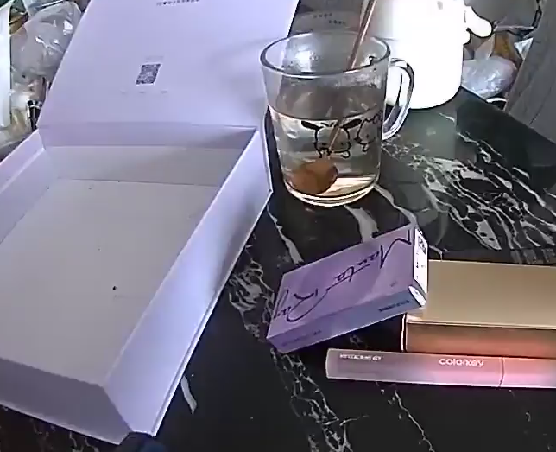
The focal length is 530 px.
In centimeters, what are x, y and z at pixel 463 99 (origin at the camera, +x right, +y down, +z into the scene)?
(18.3, -13.2, 50.5)

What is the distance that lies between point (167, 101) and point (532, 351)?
0.315 m

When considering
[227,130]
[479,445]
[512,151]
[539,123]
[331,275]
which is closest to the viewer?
[479,445]

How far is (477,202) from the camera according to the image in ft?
1.226

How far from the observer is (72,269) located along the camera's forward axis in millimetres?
369

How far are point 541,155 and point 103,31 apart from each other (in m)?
0.411

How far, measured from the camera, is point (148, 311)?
251mm

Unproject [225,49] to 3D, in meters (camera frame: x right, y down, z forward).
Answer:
(-0.045, -0.139, 0.404)

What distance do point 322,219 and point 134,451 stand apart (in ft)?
0.950

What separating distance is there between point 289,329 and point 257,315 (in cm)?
4.3

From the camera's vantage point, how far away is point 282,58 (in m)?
0.369

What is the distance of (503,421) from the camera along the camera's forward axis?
0.235 metres

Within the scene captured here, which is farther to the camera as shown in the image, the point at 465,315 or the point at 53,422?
the point at 53,422

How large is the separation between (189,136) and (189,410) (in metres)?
0.210

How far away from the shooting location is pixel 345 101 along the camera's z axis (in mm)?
327

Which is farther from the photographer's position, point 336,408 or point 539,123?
point 539,123

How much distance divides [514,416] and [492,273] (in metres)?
0.077

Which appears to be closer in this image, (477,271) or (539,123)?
(477,271)

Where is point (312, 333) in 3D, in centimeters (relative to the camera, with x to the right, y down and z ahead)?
(1.8, 5.6, 27.4)

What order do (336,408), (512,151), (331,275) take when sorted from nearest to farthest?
(336,408) → (331,275) → (512,151)

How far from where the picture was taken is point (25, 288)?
1.184ft

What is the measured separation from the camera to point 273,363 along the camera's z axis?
0.940 ft

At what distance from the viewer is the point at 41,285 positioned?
360 millimetres
